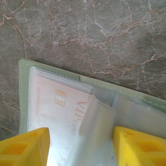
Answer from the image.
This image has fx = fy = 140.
How much should the claw move across and up or down to aim at the pale translucent sheet near (x=98, y=125) (centimetres)? No need to be exact.
=> 1 cm to the right, then 1 cm up.
